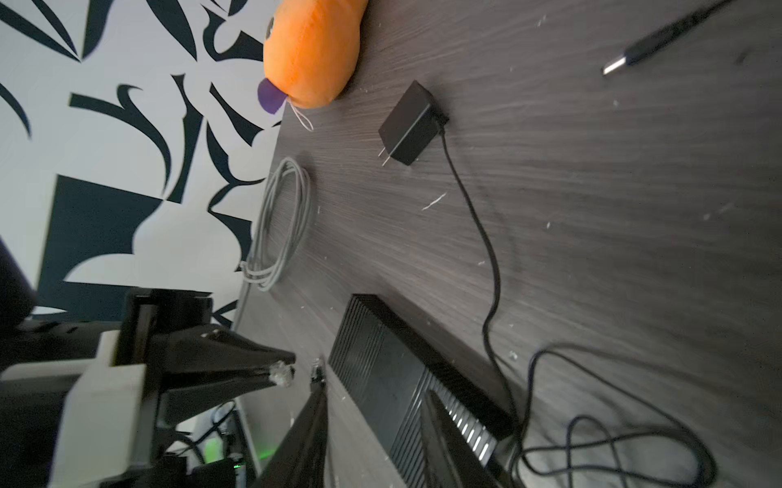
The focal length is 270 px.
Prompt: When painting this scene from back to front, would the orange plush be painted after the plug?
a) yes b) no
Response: b

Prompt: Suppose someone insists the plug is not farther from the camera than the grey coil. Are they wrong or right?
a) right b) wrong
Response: a

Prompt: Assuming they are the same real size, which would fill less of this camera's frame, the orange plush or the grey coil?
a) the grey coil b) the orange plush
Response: a

